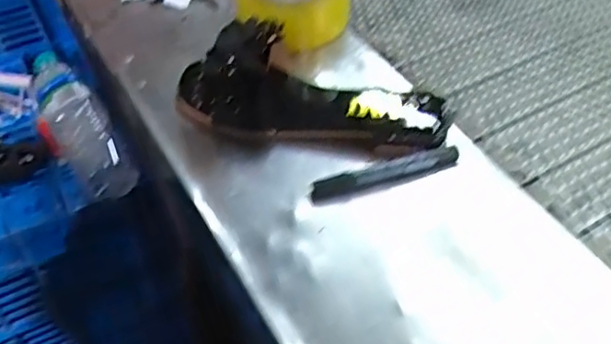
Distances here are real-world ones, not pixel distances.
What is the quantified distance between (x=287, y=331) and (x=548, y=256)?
8.83 inches

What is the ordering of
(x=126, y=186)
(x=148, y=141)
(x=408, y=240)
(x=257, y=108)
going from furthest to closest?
(x=148, y=141)
(x=126, y=186)
(x=257, y=108)
(x=408, y=240)

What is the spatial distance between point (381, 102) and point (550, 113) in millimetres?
197

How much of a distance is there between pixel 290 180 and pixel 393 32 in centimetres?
28.9

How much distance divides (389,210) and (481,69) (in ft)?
0.820

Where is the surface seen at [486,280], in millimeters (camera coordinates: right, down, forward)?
(141, 85, 460)

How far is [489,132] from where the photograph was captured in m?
0.592

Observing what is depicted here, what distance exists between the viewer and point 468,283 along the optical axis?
1.498ft

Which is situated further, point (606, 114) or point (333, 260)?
point (606, 114)

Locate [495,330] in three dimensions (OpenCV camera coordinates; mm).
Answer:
(138, 115, 428)

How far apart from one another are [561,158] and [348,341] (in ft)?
0.953

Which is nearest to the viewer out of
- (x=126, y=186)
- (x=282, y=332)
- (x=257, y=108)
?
(x=282, y=332)

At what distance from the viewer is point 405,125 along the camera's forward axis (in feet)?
1.721

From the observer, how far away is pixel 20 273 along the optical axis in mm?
647

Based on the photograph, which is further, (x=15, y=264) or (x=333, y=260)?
(x=15, y=264)

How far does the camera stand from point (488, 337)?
1.390ft

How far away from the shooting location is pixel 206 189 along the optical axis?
1.664ft

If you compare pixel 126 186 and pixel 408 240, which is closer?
pixel 408 240

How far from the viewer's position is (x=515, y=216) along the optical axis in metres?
0.509

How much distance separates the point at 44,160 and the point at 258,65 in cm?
28.8

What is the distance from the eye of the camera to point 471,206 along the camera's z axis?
1.648ft

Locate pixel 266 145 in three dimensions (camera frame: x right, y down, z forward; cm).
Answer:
(-3.6, -2.4, 53.9)

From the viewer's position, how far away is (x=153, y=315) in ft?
2.952
